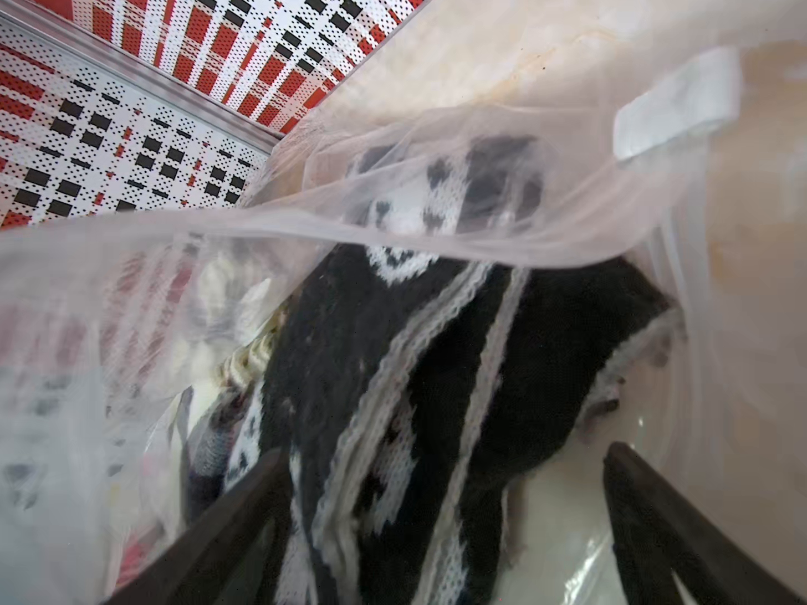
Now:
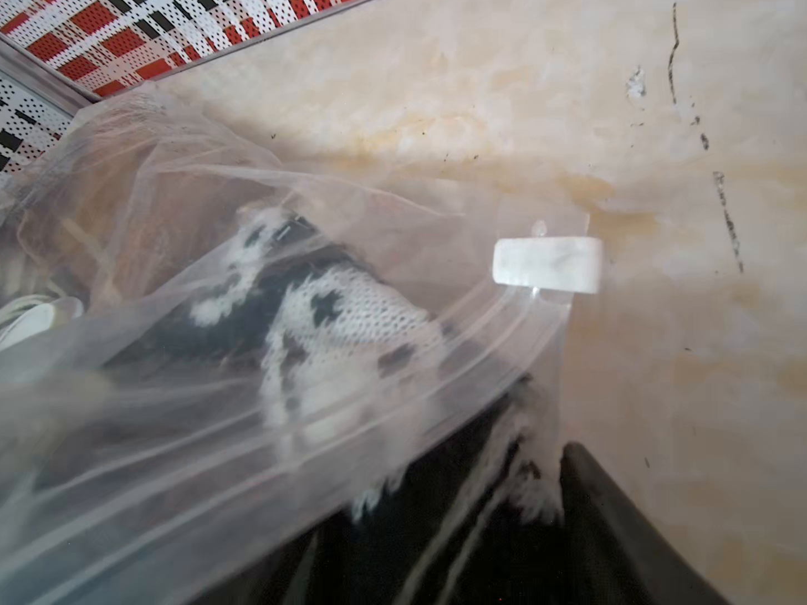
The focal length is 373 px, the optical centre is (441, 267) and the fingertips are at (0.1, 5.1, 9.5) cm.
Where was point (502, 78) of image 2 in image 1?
out of view
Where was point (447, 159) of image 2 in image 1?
[571, 83]
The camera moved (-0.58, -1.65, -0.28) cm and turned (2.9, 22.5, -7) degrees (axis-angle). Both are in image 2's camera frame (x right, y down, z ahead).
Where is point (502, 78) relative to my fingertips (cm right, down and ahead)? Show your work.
Match in image 1: out of view, so can't triangulate
Depth by eye: about 23.4 cm
Right of the camera: about 3.9 cm
Down from the camera: about -11.1 cm
From the fingertips = (right, down, depth) - fingertips = (3.9, -11.1, 23.4) - (0.1, 5.1, 9.5) = (3.8, -16.2, 13.9) cm
Is that point where the fingertips would close? no
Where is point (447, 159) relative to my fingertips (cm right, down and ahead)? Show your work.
Match in image 1: (571, 83)
Lens distortion: small, but non-square pixels can throw off triangulation
Depth by eye: about 22.3 cm
Right of the camera: about 0.3 cm
Down from the camera: about -6.1 cm
From the fingertips = (right, down, depth) - fingertips = (0.3, -6.1, 22.3) - (0.1, 5.1, 9.5) = (0.2, -11.2, 12.8) cm
Is that point where the fingertips would close? no
